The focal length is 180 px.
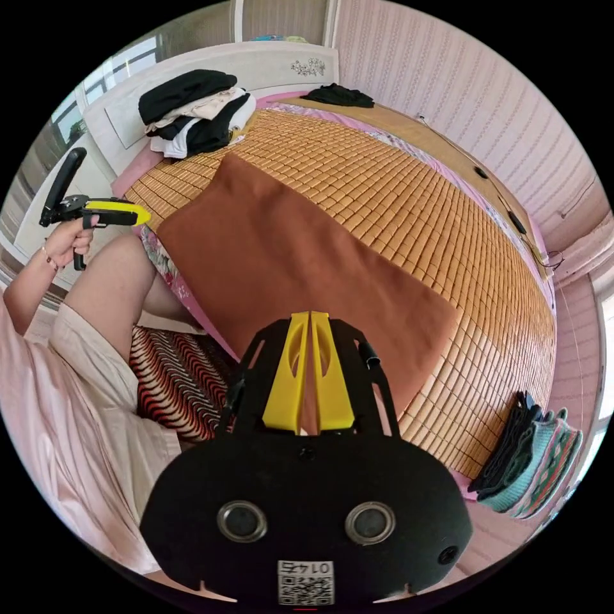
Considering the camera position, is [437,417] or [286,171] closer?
[437,417]

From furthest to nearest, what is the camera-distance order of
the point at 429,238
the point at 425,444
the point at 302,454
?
the point at 429,238
the point at 425,444
the point at 302,454

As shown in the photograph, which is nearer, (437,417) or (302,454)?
(302,454)

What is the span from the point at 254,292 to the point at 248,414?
0.758 feet

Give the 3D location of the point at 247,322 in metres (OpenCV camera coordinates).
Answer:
(-0.094, 0.011, 0.262)

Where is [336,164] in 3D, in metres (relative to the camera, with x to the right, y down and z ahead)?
(0.077, -0.426, 0.404)

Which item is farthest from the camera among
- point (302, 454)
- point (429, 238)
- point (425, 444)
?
point (429, 238)

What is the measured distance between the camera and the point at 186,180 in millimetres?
365

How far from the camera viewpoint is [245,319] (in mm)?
263

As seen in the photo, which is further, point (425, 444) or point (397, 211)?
point (397, 211)

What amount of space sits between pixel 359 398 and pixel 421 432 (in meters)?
0.300

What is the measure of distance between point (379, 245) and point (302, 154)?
1.238 feet

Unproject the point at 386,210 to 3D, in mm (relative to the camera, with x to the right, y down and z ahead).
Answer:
(185, -252, 368)

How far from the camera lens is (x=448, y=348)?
283 millimetres

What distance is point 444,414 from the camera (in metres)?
0.249

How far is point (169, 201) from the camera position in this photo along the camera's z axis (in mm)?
339

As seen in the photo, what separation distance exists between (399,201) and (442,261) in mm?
193

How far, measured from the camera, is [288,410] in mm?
63

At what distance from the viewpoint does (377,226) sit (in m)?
0.349

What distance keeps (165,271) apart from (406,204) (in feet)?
1.993

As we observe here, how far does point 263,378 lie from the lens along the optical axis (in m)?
0.075

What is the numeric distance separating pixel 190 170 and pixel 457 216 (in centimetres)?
83.7

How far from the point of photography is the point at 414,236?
0.351 m
